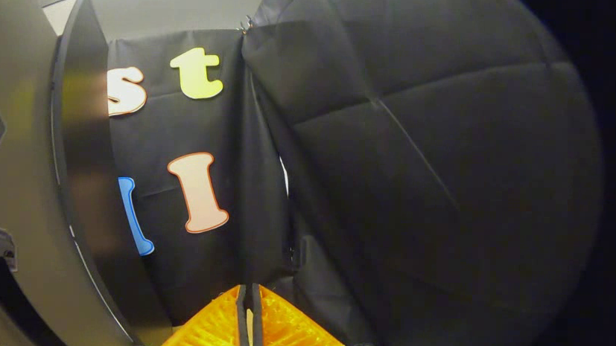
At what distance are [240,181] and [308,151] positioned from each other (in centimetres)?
34.8

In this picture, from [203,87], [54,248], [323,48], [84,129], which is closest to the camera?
[54,248]

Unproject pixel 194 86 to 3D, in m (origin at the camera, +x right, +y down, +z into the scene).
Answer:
(-0.391, -0.366, 0.744)

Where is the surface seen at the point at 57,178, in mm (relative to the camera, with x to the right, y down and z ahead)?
(-286, 1, 164)

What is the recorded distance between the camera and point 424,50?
0.282m

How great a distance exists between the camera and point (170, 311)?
640 mm

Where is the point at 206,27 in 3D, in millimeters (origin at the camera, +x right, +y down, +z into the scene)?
(-385, -737, 801)

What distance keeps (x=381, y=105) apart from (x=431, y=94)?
102 millimetres

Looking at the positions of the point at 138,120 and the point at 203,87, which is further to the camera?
the point at 203,87

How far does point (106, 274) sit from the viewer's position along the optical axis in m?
0.213

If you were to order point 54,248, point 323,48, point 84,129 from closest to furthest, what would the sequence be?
point 54,248
point 84,129
point 323,48

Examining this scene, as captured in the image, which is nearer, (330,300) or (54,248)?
(54,248)

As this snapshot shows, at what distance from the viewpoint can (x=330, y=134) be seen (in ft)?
1.739

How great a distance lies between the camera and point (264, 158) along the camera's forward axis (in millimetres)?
857

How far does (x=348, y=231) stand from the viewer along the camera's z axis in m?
0.590

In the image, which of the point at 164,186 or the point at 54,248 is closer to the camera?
the point at 54,248

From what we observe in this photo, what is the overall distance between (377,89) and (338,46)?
0.445 feet

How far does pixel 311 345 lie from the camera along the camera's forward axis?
0.065m

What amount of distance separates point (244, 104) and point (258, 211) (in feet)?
1.529

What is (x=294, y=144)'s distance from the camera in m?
0.707

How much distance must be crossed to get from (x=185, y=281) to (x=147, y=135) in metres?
0.603

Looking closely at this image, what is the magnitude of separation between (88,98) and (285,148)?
0.582 m

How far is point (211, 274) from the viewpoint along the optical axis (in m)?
0.747
